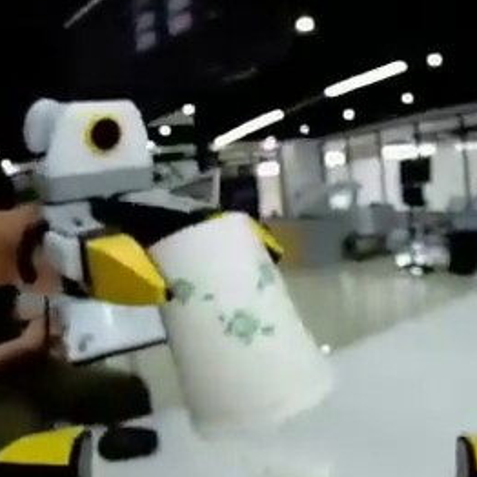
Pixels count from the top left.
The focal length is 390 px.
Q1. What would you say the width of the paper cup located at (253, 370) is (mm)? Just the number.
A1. 54

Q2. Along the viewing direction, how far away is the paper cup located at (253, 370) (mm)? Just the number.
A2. 143

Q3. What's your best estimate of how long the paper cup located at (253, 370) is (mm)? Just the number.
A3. 85

